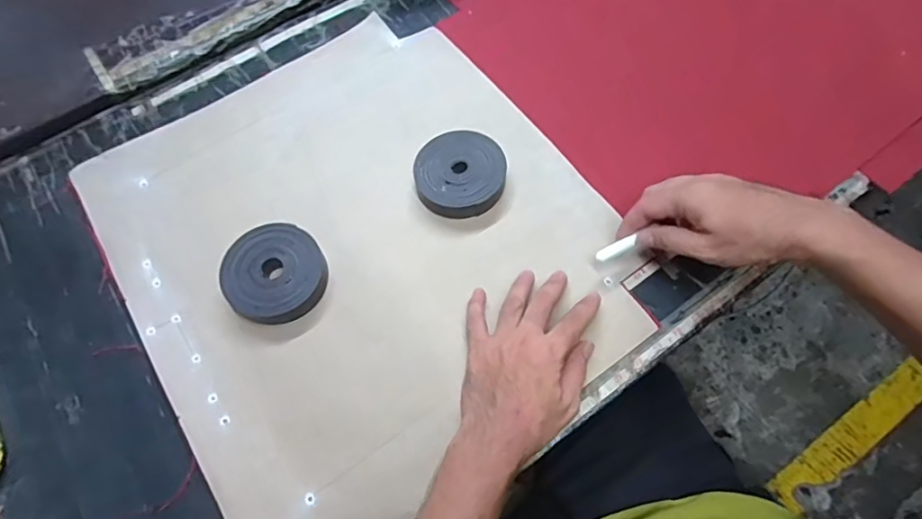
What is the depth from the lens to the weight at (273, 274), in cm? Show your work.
Opposite edges: (218, 274), (329, 274)
Physical span parallel to the image plane: about 11.0 cm
Span in the image = 329 - 218 = 111 px
Focal length: about 520 px
Distance from the camera = focal length * physical span / span in the image = 520 * 11.0 / 111 = 51.5 cm
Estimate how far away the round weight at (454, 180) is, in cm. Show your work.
Opposite edges: (413, 173), (506, 173)
Physical span parallel to the image plane: about 10.1 cm
Span in the image = 506 - 413 = 93 px
Distance from the camera = focal length * physical span / span in the image = 520 * 10.1 / 93 = 56.5 cm
